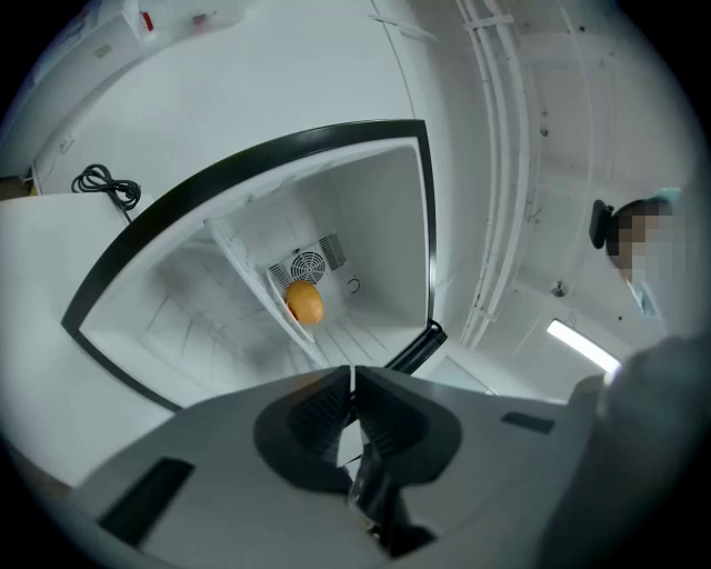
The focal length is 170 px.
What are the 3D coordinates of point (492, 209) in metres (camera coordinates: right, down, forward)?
(1.261, -0.689, 1.204)

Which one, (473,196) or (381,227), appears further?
(473,196)

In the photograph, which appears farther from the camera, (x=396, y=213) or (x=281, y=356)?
(x=281, y=356)

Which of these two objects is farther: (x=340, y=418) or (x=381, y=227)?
(x=381, y=227)

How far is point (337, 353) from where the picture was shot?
375 millimetres

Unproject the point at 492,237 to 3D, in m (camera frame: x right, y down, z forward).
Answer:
(1.362, -0.469, 1.353)

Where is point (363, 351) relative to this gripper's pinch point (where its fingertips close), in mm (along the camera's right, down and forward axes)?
(12, 98, 252)

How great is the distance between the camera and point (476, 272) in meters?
1.805

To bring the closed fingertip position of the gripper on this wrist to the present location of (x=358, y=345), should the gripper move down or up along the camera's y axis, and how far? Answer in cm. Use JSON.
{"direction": "down", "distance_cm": 8.9}

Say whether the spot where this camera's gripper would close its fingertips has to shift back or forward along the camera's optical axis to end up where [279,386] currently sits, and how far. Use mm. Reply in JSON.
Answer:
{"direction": "back", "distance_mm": 39}

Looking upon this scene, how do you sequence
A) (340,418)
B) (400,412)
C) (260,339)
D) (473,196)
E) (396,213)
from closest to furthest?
(400,412), (340,418), (396,213), (260,339), (473,196)

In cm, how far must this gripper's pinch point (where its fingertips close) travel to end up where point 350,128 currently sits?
19.4

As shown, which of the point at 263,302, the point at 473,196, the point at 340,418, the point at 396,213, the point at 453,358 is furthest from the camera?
the point at 453,358

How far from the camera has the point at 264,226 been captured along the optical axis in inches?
11.21

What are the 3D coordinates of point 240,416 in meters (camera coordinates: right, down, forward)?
(-0.041, 0.047, 0.044)

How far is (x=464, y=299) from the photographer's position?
7.017 feet

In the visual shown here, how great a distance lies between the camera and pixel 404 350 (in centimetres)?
34.9

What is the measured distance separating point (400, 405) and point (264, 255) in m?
0.334

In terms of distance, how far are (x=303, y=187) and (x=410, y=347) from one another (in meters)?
0.403

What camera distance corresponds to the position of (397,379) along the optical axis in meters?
0.082

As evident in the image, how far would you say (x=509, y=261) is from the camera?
4.423 ft

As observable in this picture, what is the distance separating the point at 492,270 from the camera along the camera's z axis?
1513 mm

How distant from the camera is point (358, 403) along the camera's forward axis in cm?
10.1

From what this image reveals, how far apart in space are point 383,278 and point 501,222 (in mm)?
1633

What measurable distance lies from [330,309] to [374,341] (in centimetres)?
15.4

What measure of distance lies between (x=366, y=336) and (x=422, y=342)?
0.436 ft

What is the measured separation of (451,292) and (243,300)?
6.817 ft
